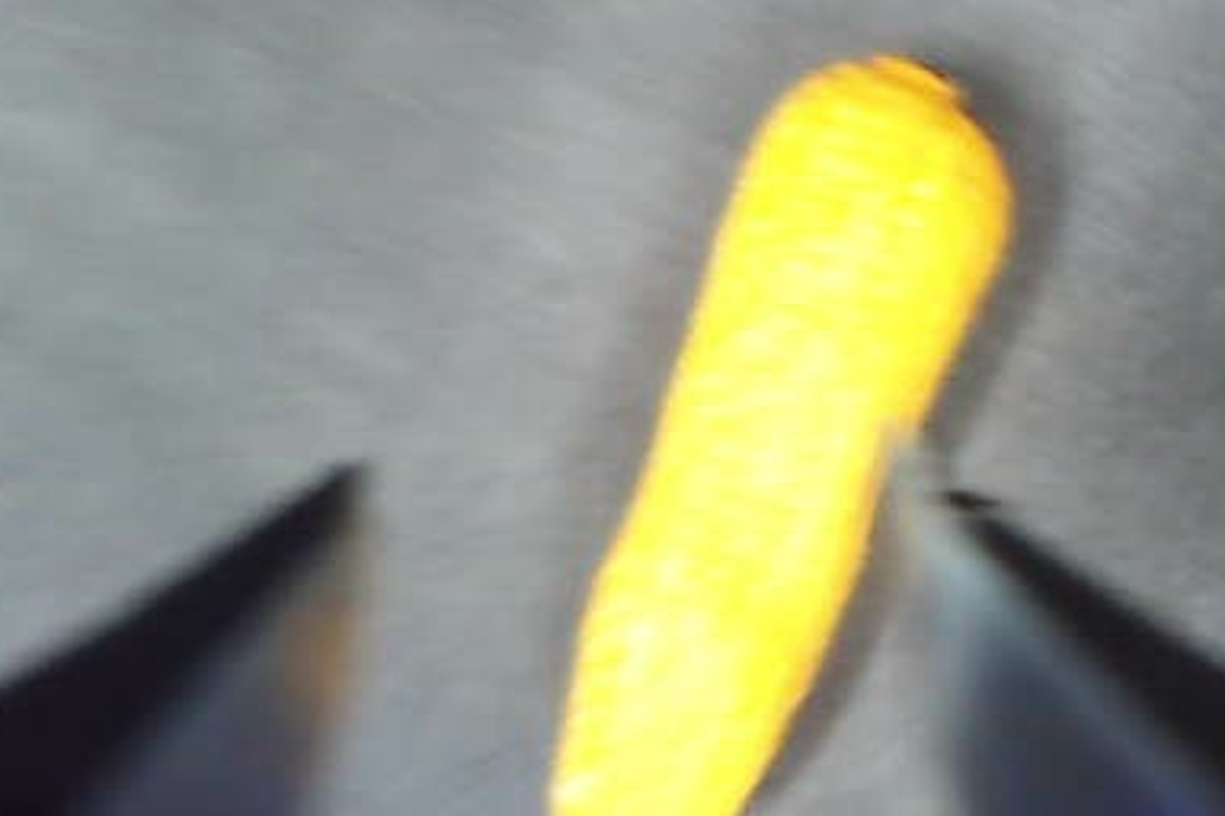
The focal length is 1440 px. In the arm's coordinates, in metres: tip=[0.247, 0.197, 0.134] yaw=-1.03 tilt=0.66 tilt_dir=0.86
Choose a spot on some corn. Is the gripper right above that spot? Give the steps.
Corn: pixel (785, 456)
Where the gripper would land: (775, 536)
Error right in the picture ≈ 0.001 m
Error up in the picture ≈ 0.012 m
Picture right, in the arm's axes = (cos(yaw), sin(yaw)) = (cos(-1.03), sin(-1.03)) = (0.515, -0.857)
Picture up, in the arm's axes = (-sin(yaw), cos(yaw)) = (0.857, 0.515)
Move = error right * picture right + error up * picture up = 0.001 * (0.515, -0.857) + 0.012 * (0.857, 0.515) = (0.011, 0.005) m
Target = tip + move = (0.247, 0.197) + (0.011, 0.005) = (0.258, 0.202) m
Distance to move = sqrt(0.011^2 + 0.005^2) = 0.012 m
Lined up (within 0.02 m)? 0.012 < 0.02, so yes
